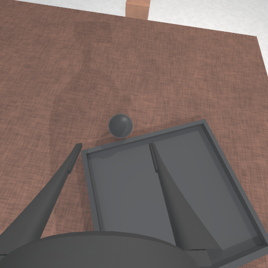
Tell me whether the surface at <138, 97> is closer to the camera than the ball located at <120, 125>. No
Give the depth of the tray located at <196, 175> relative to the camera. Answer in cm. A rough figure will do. Around 24 cm
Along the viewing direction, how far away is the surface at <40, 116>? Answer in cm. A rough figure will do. Around 26 cm
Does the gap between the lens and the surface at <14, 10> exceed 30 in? No
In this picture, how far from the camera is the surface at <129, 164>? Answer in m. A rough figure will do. Around 0.24 m
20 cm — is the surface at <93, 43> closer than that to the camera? No
